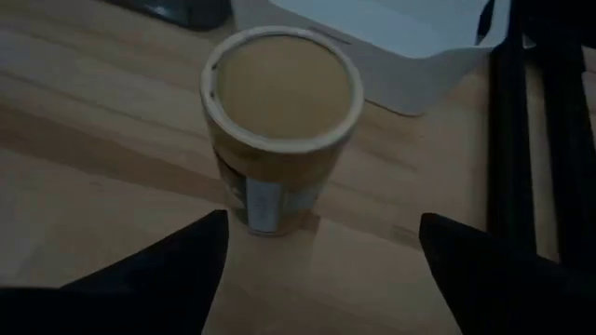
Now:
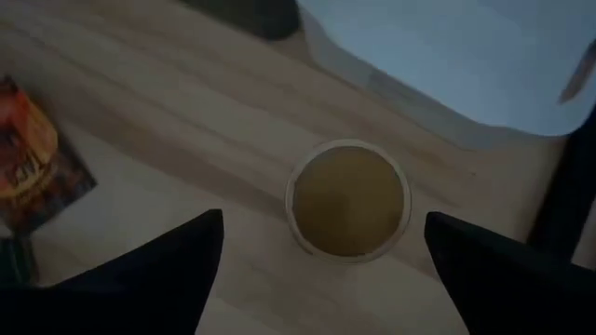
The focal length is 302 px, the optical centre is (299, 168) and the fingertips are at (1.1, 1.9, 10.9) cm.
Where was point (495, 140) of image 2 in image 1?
[434, 85]
